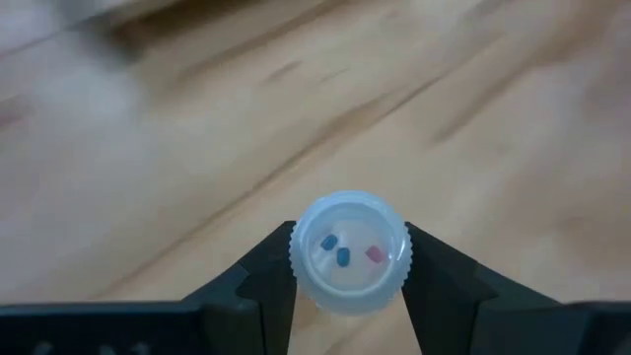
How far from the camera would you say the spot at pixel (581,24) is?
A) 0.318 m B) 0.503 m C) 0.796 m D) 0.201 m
A
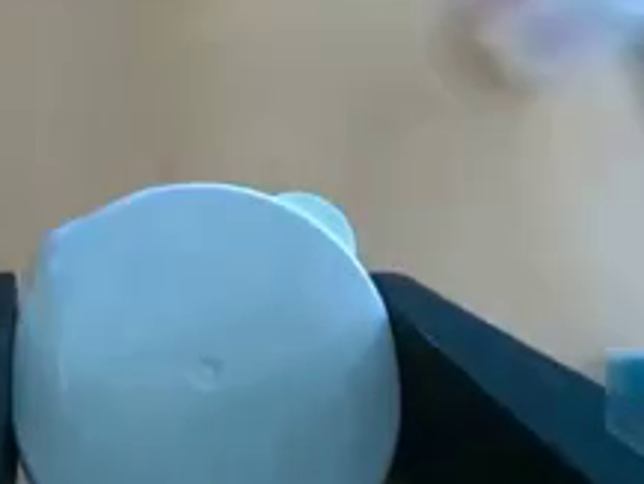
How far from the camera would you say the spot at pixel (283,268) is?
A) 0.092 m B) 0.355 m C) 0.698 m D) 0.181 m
A
